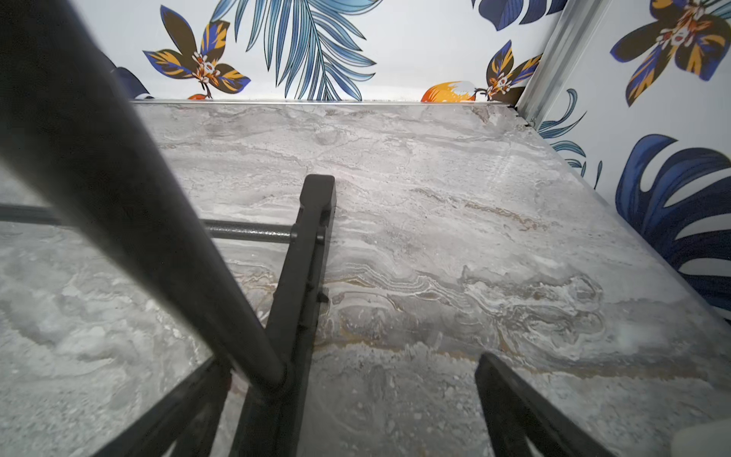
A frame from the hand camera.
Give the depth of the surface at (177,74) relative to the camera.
38.1 centimetres.

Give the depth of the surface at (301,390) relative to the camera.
13.6 centimetres.

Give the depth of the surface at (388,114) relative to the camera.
36.2 centimetres.

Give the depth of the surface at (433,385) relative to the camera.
14.9 centimetres.

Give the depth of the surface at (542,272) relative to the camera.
20.1 centimetres.

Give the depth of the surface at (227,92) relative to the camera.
40.3 centimetres.

